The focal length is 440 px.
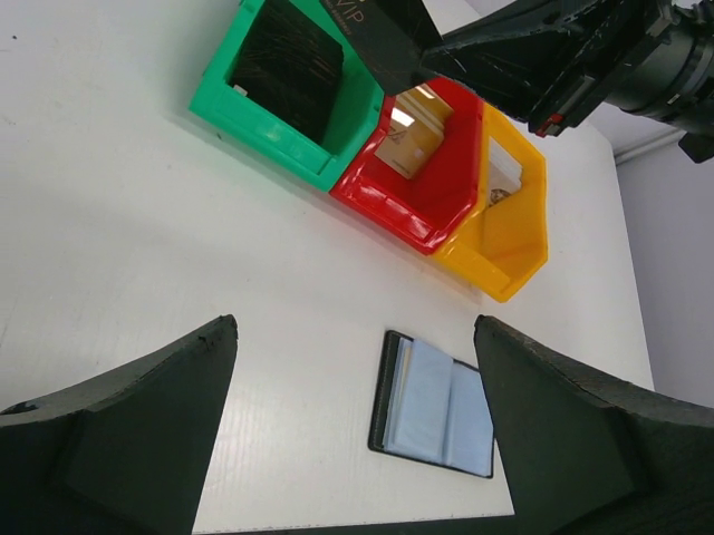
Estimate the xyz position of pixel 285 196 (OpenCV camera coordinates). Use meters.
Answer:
(-0.060, -0.063, 0.357)

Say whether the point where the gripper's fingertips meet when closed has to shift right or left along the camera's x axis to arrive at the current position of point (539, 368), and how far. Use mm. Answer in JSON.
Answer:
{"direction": "right", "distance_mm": 42}

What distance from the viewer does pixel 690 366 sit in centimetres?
75.2

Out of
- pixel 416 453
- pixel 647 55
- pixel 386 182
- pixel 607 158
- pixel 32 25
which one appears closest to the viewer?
pixel 647 55

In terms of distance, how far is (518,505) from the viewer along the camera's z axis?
0.111m

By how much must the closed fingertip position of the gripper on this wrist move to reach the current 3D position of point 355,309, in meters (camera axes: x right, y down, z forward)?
(-0.002, 0.012, 0.225)

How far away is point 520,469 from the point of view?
0.358ft

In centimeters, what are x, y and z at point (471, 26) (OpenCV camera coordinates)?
(6.7, -14.9, 26.0)

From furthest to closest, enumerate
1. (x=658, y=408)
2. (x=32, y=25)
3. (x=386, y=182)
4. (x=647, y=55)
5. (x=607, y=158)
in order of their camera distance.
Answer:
(x=607, y=158) > (x=386, y=182) > (x=32, y=25) > (x=647, y=55) > (x=658, y=408)

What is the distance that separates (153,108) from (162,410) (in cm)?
27.5

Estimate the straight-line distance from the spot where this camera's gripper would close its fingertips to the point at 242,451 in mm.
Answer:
183

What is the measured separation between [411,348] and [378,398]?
55 millimetres

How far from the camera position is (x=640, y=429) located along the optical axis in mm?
62

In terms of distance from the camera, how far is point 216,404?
0.128m

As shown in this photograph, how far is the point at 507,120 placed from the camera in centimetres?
47.2

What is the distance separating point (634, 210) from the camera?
89.6cm

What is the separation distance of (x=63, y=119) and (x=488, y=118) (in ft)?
1.213

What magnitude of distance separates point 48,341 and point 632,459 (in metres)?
0.269

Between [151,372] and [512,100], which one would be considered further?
[512,100]

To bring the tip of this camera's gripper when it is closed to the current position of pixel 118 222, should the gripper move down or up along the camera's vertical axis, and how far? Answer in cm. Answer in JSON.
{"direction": "up", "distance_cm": 5.0}

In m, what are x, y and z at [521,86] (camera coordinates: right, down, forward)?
(0.102, -0.118, 0.273)

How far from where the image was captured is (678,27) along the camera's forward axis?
23.3cm

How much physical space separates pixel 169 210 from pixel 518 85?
0.791 feet

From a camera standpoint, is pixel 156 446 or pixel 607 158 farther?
pixel 607 158

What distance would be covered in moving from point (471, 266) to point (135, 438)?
0.385m

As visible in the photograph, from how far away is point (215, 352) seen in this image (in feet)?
0.417

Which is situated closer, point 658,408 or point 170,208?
point 658,408
